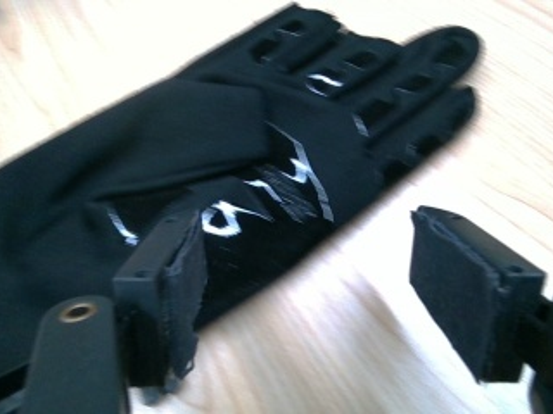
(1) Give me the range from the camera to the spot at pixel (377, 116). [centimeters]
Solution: 15.9 cm.
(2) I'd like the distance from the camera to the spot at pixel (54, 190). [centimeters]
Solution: It's roughly 14.6 cm from the lens.
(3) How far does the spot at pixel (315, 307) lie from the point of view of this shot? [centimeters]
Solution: Depth: 12.1 cm.
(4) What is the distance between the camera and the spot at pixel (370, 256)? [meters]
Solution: It's roughly 0.129 m from the lens.
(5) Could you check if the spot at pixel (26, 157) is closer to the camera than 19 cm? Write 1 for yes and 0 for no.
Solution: 1
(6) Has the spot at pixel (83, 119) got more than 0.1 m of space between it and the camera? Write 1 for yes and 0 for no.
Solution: 1
